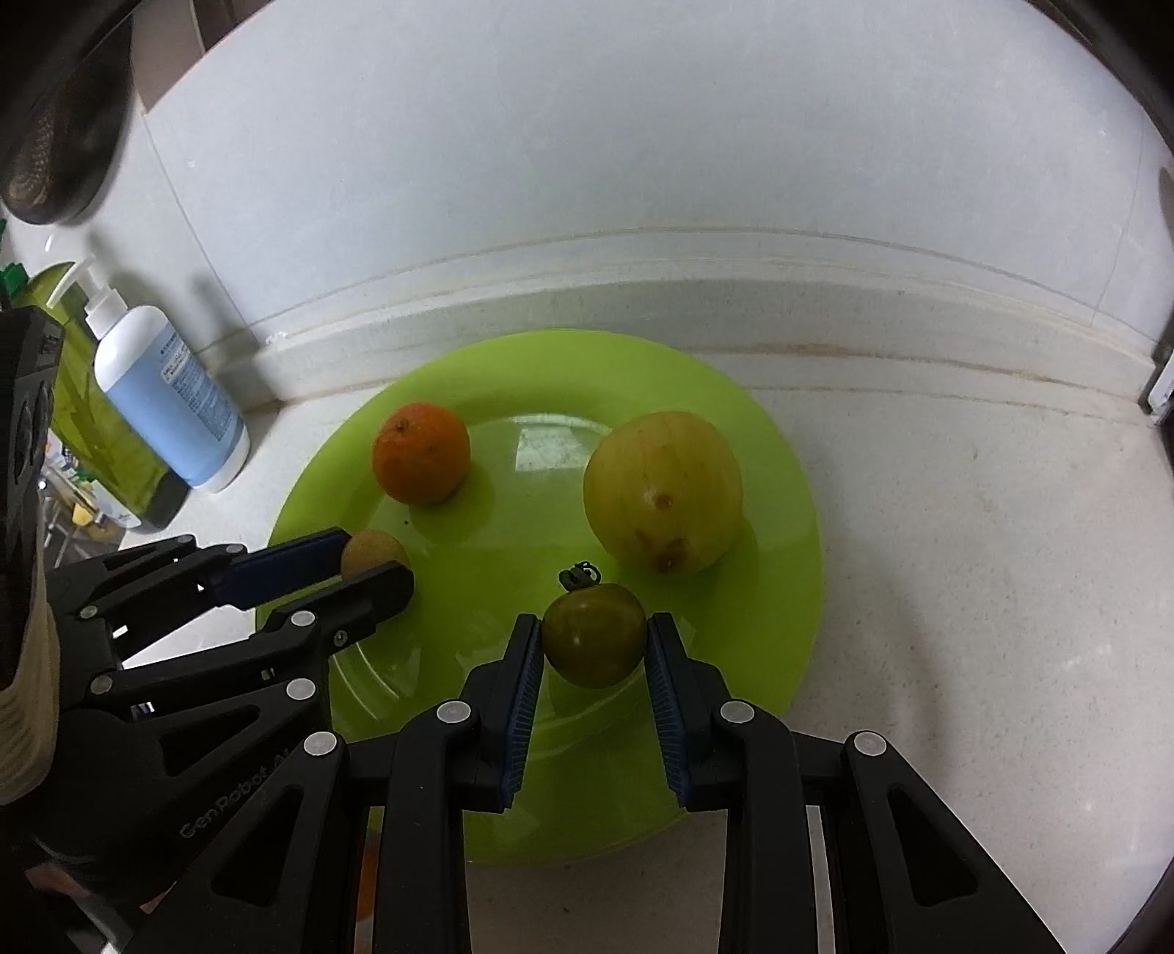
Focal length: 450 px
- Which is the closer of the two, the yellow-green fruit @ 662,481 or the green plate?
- the yellow-green fruit
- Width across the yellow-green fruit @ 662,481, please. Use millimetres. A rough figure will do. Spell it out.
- forty-six millimetres
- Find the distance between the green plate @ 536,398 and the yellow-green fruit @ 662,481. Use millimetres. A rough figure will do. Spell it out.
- one hundred four millimetres
